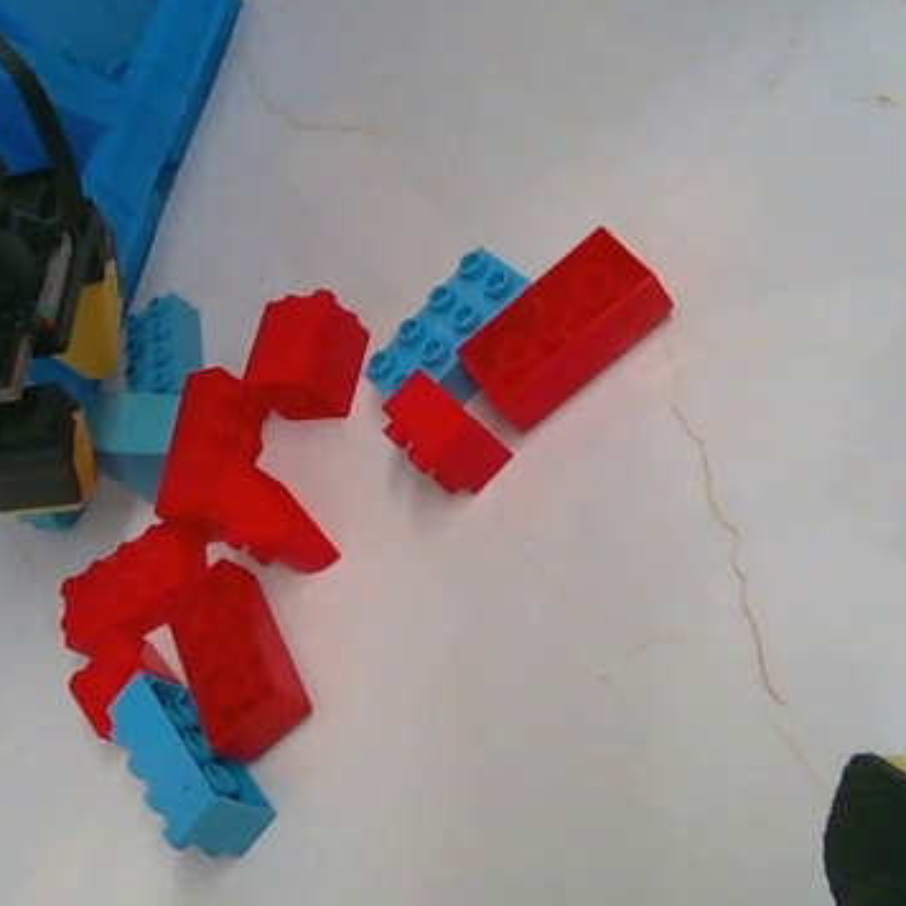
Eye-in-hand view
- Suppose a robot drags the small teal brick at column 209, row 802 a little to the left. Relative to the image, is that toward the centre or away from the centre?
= away from the centre
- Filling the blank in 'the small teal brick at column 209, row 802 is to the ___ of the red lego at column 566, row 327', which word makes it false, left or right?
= right
